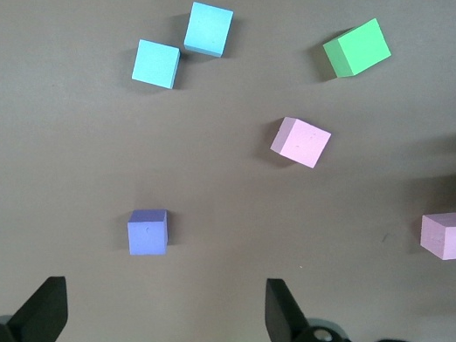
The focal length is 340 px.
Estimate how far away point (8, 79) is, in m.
0.573
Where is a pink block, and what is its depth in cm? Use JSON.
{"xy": [300, 140], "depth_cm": 52.2}
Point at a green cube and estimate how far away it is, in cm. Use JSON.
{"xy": [360, 48], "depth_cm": 49.2}
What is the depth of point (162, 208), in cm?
61.7
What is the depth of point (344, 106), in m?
0.572
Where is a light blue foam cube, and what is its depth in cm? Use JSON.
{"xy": [148, 235], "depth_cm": 56.6}
